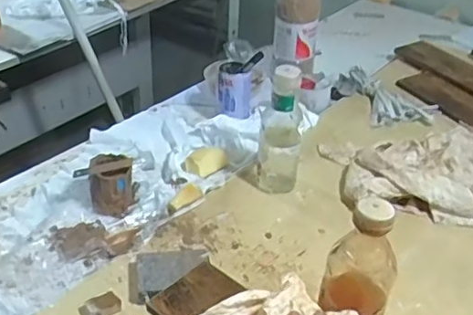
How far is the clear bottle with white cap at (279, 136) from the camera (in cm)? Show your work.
Opposite edges: (286, 64), (275, 193)
Real span ≈ 19.8 cm
Span in pixels = sqrt((286 - 275)^2 + (193 - 64)^2) = 129 px
Focal length ≈ 590 px
Distance = focal length * real span / span in pixels = 590 * 19.8 / 129 = 90.6 cm
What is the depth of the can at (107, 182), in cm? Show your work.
Opposite edges: (103, 154), (103, 215)
Real span ≈ 9.5 cm
Span in pixels = 215 - 154 = 61 px
Distance = focal length * real span / span in pixels = 590 * 9.5 / 61 = 91.9 cm
